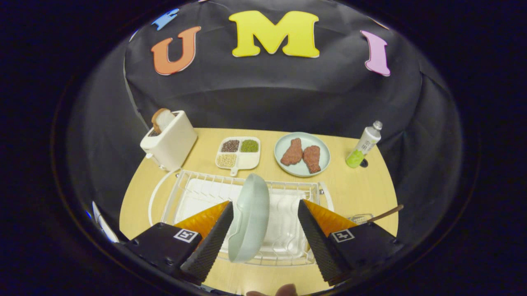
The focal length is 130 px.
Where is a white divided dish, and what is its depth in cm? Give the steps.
Position in the image: (248, 158)
Opposite edges: (215, 156), (259, 156)
Size in the image = 259 - 215 = 44 px
Real size ~ 16.8 cm
Depth = focal length * real size / size in the image = 130 * 16.8 / 44 = 49.6 cm
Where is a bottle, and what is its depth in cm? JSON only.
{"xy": [370, 137], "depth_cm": 31.2}
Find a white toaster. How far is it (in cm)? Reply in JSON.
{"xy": [167, 146], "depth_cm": 36.1}
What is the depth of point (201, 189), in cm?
36.9
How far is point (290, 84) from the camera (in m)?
0.51
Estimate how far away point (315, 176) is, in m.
0.42
